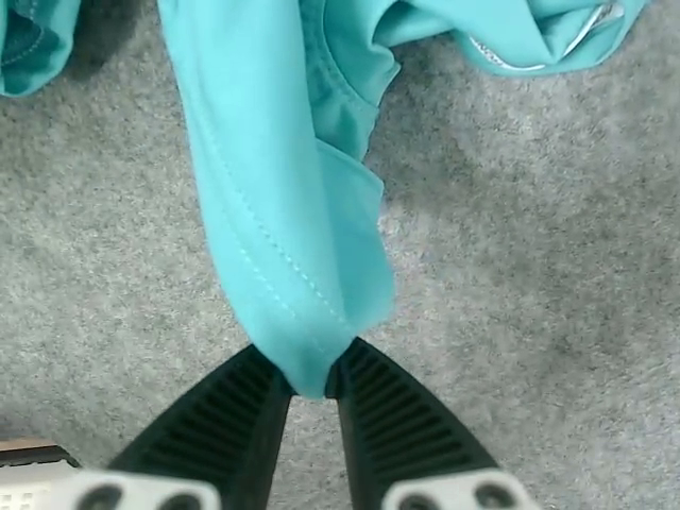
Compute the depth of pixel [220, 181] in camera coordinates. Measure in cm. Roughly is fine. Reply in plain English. From where the picture was taken, pixel [220, 181] is about 10 cm away.
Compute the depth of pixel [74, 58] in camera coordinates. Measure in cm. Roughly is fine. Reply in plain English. From where the picture was taken, pixel [74, 58] is about 18 cm away.
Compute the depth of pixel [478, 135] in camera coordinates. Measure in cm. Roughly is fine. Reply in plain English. From where the picture was taken, pixel [478, 135] is about 19 cm away.
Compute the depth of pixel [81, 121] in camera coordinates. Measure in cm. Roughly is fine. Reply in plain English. From where the picture was taken, pixel [81, 121] is about 18 cm away.
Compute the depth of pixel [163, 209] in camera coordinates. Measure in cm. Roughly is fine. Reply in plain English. From where the picture was taken, pixel [163, 209] is about 20 cm away.
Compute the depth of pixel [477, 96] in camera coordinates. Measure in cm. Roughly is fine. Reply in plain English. From where the picture was taken, pixel [477, 96] is about 18 cm away.
